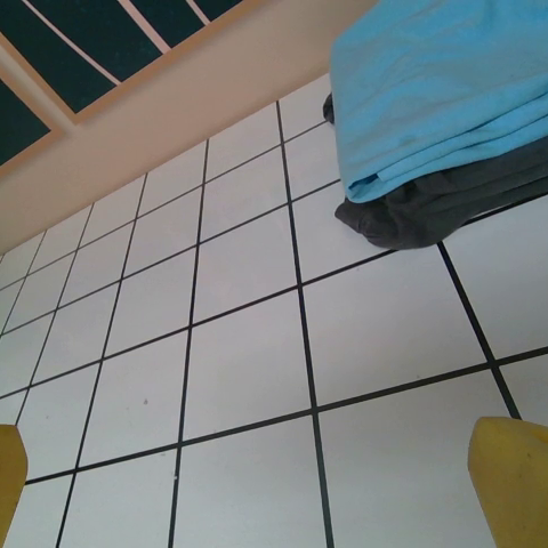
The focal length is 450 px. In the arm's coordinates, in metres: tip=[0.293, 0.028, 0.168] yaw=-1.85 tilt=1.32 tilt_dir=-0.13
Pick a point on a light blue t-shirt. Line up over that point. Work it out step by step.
Light blue t-shirt: pixel (464, 80)
Spot straight below the gripper: below the image
Gap right in the image ≈ 0.117 m
Gap up in the image ≈ 0.252 m
Image right, in the arm's axes = (cos(yaw), sin(yaw)) = (cos(-1.85), sin(-1.85)) = (-0.276, -0.961)
Image up, in the arm's axes = (-sin(yaw), cos(yaw)) = (0.961, -0.276)
Move = gap right · image right + gap up · image up = 0.117 · (-0.276, -0.961) + 0.252 · (0.961, -0.276) = (0.210, -0.182) m
New position = tip + move = (0.293, 0.028) + (0.210, -0.182) = (0.503, -0.154) m
Length of the move = √(0.210² + (-0.182)²) = 0.278 m
Lined up already (within 0.02 m)? 0.278 ≥ 0.02, so no
